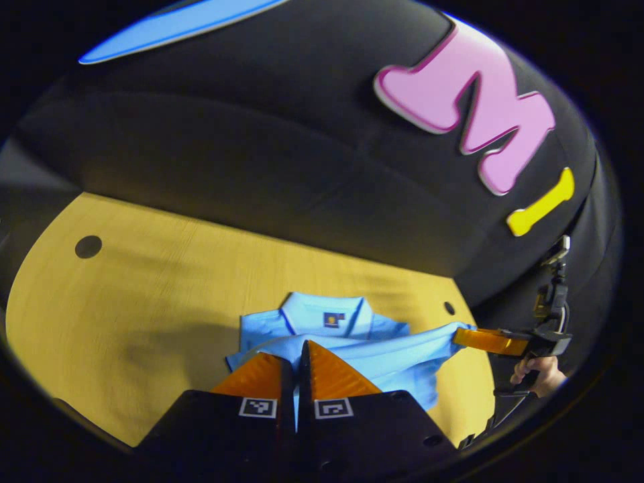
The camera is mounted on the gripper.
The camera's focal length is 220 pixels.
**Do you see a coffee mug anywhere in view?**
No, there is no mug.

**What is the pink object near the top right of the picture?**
It is a pink letter M on a black surface.

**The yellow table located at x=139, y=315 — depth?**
19.2 cm from the camera.

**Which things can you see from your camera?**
I can see a light blue collared shirt on a wood-toned table, gripper fingers with orange parts, another gripper with a hand by it, and colorful shapes including a letter on a black surface.

